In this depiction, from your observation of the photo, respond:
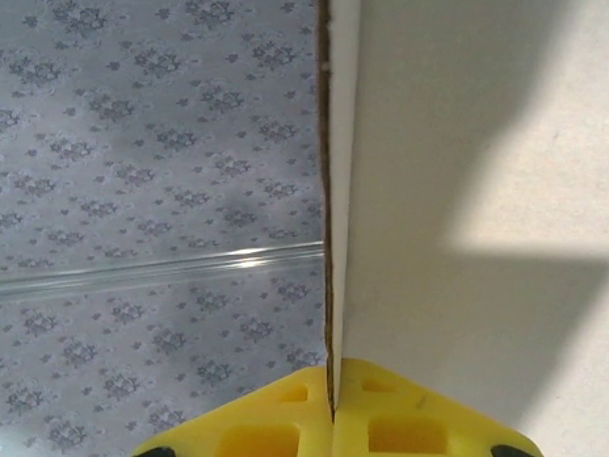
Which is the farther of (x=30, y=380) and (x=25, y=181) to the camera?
(x=30, y=380)

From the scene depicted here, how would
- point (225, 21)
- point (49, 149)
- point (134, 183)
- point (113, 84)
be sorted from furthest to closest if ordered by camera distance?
point (134, 183) → point (49, 149) → point (113, 84) → point (225, 21)

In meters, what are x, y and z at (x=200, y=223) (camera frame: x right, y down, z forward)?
(-0.161, -0.008, 0.802)

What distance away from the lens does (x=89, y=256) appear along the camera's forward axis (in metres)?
0.828

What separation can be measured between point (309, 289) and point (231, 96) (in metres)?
0.356

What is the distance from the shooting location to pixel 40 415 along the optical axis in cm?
72.8

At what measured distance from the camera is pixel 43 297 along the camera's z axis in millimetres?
836

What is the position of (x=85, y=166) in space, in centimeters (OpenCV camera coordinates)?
(-28.5, -8.2, 67.6)

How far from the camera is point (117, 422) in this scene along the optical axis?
2.365ft

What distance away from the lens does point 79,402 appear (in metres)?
0.738

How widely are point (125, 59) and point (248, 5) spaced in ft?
0.491

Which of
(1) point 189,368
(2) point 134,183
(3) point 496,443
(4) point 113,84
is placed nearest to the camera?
(3) point 496,443

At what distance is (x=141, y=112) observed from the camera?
0.619 meters

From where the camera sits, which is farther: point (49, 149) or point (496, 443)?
point (49, 149)

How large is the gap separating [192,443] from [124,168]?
66.7 cm

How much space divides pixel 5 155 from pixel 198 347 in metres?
0.370

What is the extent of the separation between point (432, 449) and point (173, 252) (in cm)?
81.2

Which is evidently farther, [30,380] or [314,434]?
[30,380]

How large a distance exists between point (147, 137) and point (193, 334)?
313 mm

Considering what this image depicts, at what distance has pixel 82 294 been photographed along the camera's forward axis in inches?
33.04

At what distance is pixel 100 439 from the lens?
707 mm

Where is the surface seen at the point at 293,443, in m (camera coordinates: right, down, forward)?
(-0.002, 0.030, 0.074)

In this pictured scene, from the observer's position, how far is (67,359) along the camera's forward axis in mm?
775
